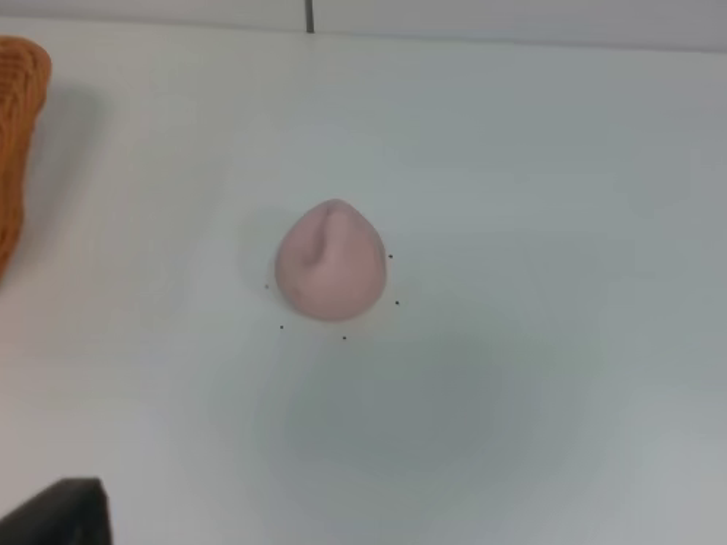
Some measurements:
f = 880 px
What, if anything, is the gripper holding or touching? The gripper does not appear to be holding or touching anything.
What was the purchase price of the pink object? The price of the pink object cannot be determined from the photo.
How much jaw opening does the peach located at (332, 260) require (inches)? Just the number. 2.4
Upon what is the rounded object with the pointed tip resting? On a pale, flat surface.
